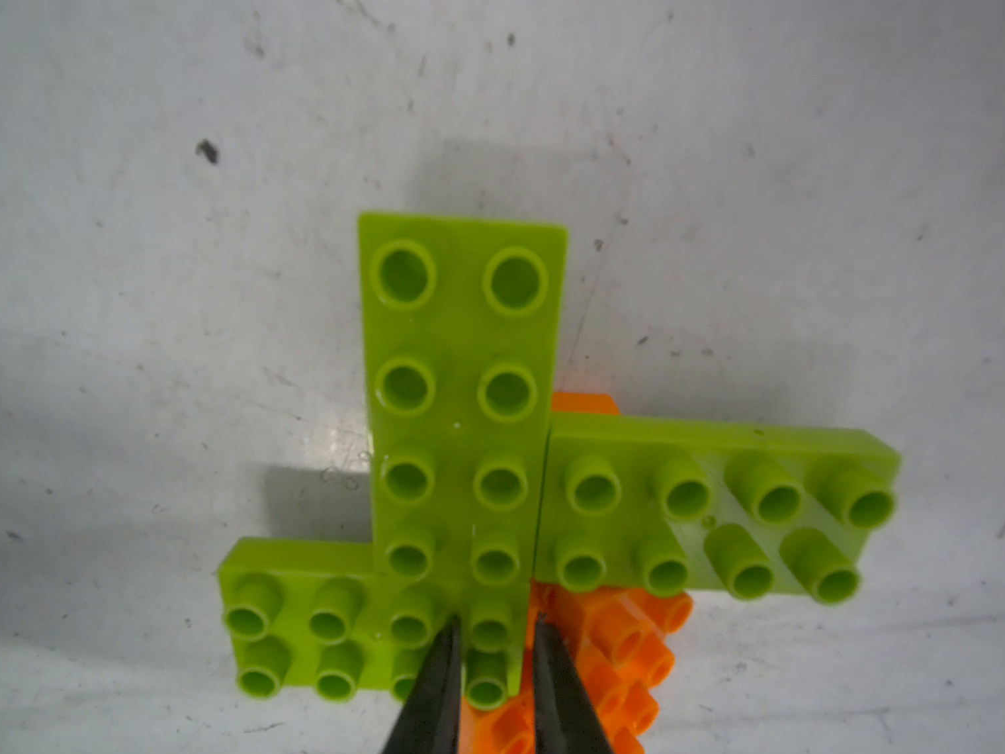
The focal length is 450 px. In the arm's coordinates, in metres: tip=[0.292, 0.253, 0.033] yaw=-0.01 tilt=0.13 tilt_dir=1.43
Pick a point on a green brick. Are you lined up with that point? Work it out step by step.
Green brick: at (321, 619)
Spot straight below the gripper: (505, 651)
Gap right in the picture ≈ -0.039 m
Gap up in the picture ≈ 0.007 m
Picture right, in the arm's axes = (cos(yaw), sin(yaw)) = (cos(-0.01), sin(-0.01)) = (1.000, -0.010)
Picture up, in the arm's axes = (-sin(yaw), cos(yaw)) = (0.010, 1.000)
Move = gap right · picture right + gap up · picture up = -0.039 · (1.000, -0.010) + 0.007 · (0.010, 1.000) = (-0.039, 0.007) m
Goal = tip + move = (0.292, 0.253) + (-0.039, 0.007) = (0.253, 0.260) m
Length of the move = √((-0.039)² + 0.007²) = 0.040 m
Lined up (within 0.02 m)? 0.040 ≥ 0.02, so no
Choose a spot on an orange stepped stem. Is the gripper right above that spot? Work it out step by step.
Orange stepped stem: at (623, 661)
Spot straight below the gripper: (505, 651)
Gap right in the picture ≈ 0.025 m
Gap up in the picture ≈ -0.002 m
Picture right, in the arm's axes = (cos(yaw), sin(yaw)) = (cos(-0.01), sin(-0.01)) = (1.000, -0.010)
Picture up, in the arm's axes = (-sin(yaw), cos(yaw)) = (0.010, 1.000)
Move = gap right · picture right + gap up · picture up = 0.025 · (1.000, -0.010) + (-0.002) · (0.010, 1.000) = (0.025, -0.002) m
Goal = tip + move = (0.292, 0.253) + (0.025, -0.002) = (0.317, 0.251) m
Length of the move = √(0.025² + (-0.002)²) = 0.025 m
Lined up (within 0.02 m)? 0.025 ≥ 0.02, so no
